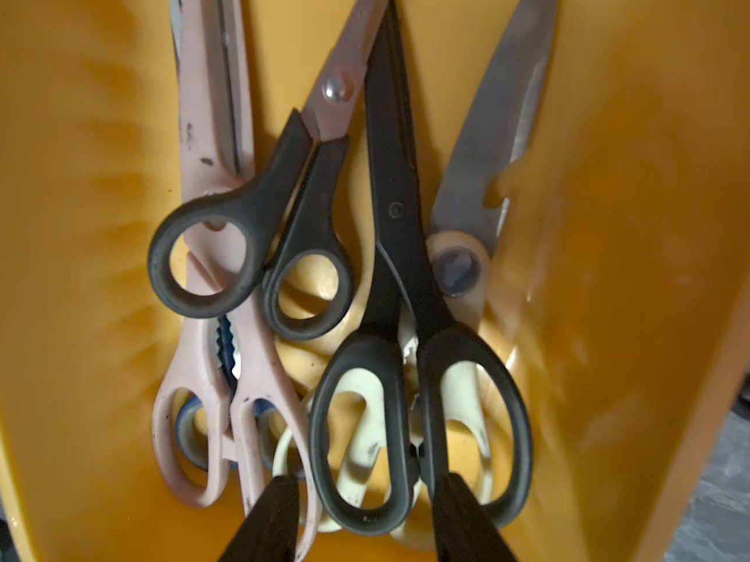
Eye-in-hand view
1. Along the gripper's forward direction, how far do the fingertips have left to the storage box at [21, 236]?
around 1.2 in
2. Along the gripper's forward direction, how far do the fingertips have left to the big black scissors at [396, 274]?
around 1.7 in
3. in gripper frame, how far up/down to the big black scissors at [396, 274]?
1.4 in up
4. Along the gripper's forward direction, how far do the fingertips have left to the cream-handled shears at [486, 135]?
around 2.3 in
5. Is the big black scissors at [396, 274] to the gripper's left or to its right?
right
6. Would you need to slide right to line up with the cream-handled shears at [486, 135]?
yes
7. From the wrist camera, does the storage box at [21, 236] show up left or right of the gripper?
left
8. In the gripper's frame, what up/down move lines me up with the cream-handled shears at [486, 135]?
2.8 in up
